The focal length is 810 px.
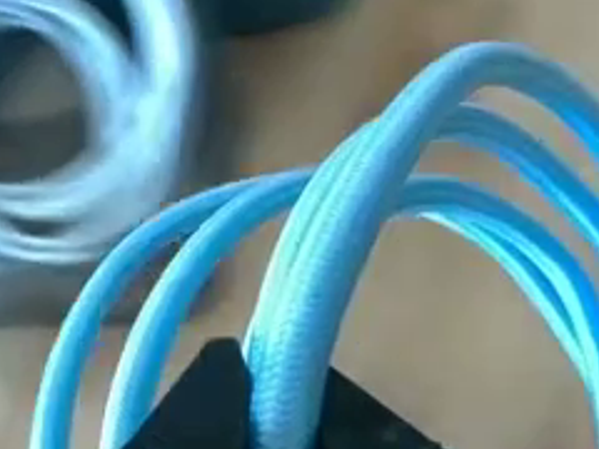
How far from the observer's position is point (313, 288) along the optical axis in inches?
3.53

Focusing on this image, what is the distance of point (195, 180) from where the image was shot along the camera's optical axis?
321 mm

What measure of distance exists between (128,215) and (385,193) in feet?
0.748

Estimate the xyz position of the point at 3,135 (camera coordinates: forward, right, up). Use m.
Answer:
(0.423, -0.161, 0.048)

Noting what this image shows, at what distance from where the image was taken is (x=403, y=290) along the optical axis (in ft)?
1.035

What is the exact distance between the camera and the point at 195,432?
0.254 ft

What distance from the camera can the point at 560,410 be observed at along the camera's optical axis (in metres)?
0.278

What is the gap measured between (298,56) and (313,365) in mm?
317

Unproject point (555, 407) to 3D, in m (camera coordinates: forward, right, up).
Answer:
(0.279, 0.083, -0.061)

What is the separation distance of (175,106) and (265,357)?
226 millimetres

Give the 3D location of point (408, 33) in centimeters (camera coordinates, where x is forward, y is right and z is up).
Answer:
(37.5, 4.7, 8.6)

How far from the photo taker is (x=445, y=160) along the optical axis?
0.348 m

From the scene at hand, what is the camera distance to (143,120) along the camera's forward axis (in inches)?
12.24

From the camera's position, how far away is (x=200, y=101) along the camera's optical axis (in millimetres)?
315

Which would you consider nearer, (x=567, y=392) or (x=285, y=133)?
(x=567, y=392)

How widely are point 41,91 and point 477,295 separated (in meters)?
0.262

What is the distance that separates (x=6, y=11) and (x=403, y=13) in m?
0.179

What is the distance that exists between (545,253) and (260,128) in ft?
0.745

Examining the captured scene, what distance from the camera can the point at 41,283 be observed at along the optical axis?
1.067 feet
